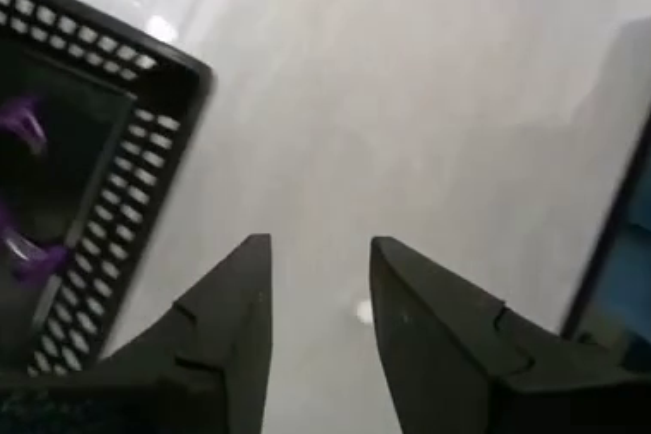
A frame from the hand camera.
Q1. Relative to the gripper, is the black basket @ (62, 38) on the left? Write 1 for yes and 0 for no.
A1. 1

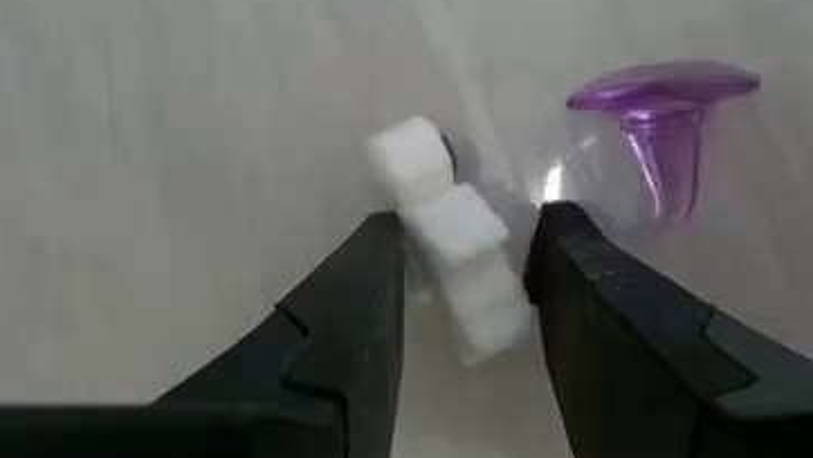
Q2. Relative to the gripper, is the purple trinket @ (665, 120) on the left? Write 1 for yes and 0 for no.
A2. 0

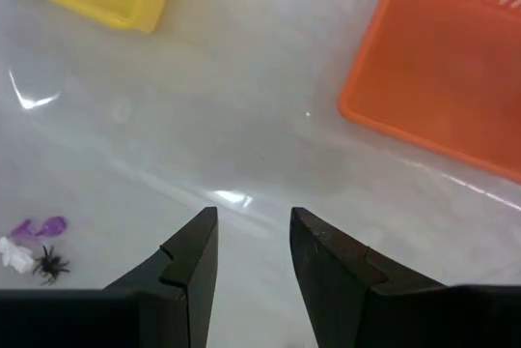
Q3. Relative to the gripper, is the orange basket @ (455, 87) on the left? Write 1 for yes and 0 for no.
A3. 0

